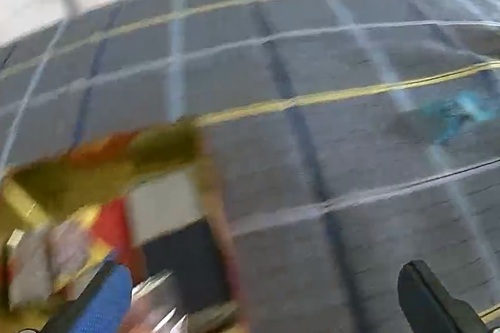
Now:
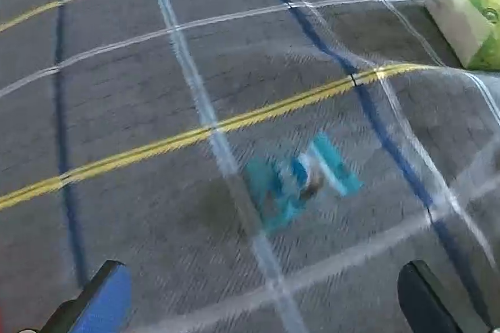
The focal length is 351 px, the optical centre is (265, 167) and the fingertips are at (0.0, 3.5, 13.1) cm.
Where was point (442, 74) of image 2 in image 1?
out of view
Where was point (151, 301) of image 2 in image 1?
[365, 176]
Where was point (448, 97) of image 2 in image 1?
out of view
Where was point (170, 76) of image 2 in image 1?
[356, 53]
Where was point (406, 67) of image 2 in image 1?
out of view
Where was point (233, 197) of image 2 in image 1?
[413, 123]
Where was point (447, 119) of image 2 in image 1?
out of view
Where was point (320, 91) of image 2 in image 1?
[458, 72]
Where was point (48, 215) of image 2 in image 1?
[278, 123]
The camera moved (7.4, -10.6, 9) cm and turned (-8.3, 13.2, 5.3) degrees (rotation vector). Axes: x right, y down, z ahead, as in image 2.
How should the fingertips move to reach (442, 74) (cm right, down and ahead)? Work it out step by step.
Same point in image 1: out of view, so can't triangulate
Estimated depth ≈ 24.4 cm
Right of the camera ≈ 13.9 cm
Down from the camera ≈ -7.4 cm
From the fingertips = (right, down, depth) - fingertips = (13.9, -7.4, 24.4) - (0.0, 3.5, 13.1) = (13.9, -10.9, 11.3) cm
Between the fingers? no
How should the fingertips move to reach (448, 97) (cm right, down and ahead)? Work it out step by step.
Same point in image 1: out of view, so can't triangulate
Estimated depth ≈ 23.8 cm
Right of the camera ≈ 14.0 cm
Down from the camera ≈ -5.4 cm
From the fingertips = (right, down, depth) - fingertips = (14.0, -5.4, 23.8) - (0.0, 3.5, 13.1) = (14.0, -8.9, 10.7) cm
Between the fingers? no
